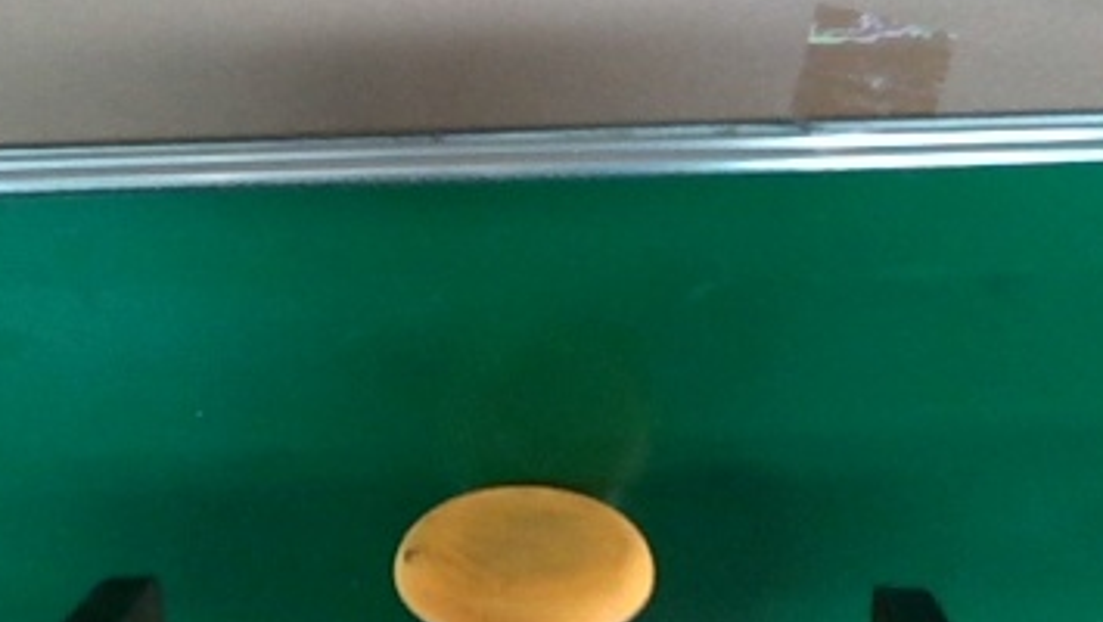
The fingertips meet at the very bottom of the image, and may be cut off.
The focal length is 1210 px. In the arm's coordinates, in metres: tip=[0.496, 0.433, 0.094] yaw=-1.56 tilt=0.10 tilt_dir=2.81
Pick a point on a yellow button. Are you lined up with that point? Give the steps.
Yellow button: pixel (520, 570)
Spot straight below the gripper: (537, 558)
Gap right in the picture ≈ -0.003 m
Gap up in the picture ≈ -0.002 m
Picture right, in the arm's axes = (cos(yaw), sin(yaw)) = (cos(-1.56), sin(-1.56)) = (0.011, -1.000)
Picture up, in the arm's axes = (-sin(yaw), cos(yaw)) = (1.000, 0.011)
Move = gap right · picture right + gap up · picture up = -0.003 · (0.011, -1.000) + (-0.002) · (1.000, 0.011) = (-0.002, 0.003) m
Target = tip + move = (0.496, 0.433) + (-0.002, 0.003) = (0.494, 0.436) m
Length of the move = √((-0.002)² + 0.003²) = 0.004 m
Lined up (within 0.02 m)? 0.004 < 0.02, so yes
